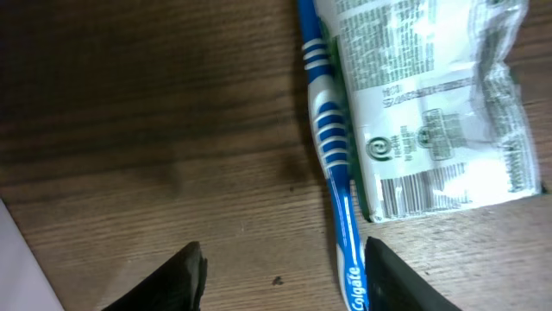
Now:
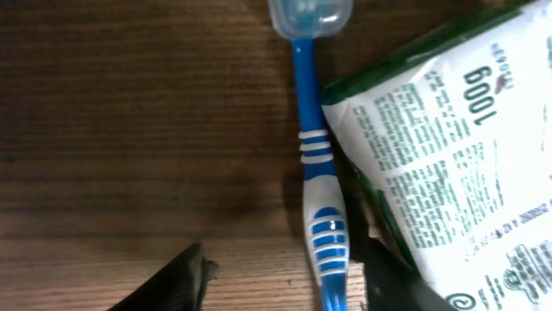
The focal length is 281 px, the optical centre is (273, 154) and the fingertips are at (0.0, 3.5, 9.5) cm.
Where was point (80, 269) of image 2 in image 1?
[125, 196]
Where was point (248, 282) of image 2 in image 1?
[258, 194]
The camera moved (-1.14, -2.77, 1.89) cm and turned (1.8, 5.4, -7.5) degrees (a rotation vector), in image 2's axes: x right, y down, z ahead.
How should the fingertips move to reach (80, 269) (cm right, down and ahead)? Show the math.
In image 1: (125, 196)
Lens distortion: small
Without the rotation = (125, 196) rotated by (-1.8, -5.4, 7.5) degrees = (83, 185)
Disparity in y = 185 - 269 = -84 px
Pixels from centre = 185 - 154 = 31 px
Depth = (focal length * move down - pixels from centre * move ahead) / disparity = (281 * (-2.77) - 31 * 1.89) / (-84) = (-778.37 - 58.59) / (-84) = -836.96 / (-84) = 10.0 cm
Right of the camera = (x - centre x) * depth / focal length = (80 - 273) * 10.0 / 281 = -6.9 cm
Down from the camera = (y - centre y) * depth / focal length = (269 - 154) * 10.0 / 281 = 4.1 cm
From the fingertips = (right, down, depth) - fingertips = (-6.9, 4.1, 10.0) - (0.0, 3.5, 9.5) = (-6.9, 0.6, 0.5) cm
Is that point where the fingertips would close? no
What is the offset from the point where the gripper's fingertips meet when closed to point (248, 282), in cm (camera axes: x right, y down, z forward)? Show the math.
In image 1: (258, 194)
Lens distortion: small
Without the rotation = (258, 194) rotated by (-1.8, -5.4, 7.5) degrees = (225, 199)
Disparity in y = 199 - 282 = -83 px
Pixels from centre = 199 - 154 = 45 px
Depth = (focal length * move down - pixels from centre * move ahead) / disparity = (281 * (-2.77) - 45 * 1.89) / (-83) = (-778.37 - 85.05) / (-83) = -863.42 / (-83) = 10.4 cm
Right of the camera = (x - centre x) * depth / focal length = (248 - 273) * 10.4 / 281 = -0.9 cm
Down from the camera = (y - centre y) * depth / focal length = (282 - 154) * 10.4 / 281 = 4.7 cm
From the fingertips = (right, down, depth) - fingertips = (-0.9, 4.7, 10.4) - (0.0, 3.5, 9.5) = (-0.9, 1.2, 0.9) cm
Is that point where the fingertips would close? maybe
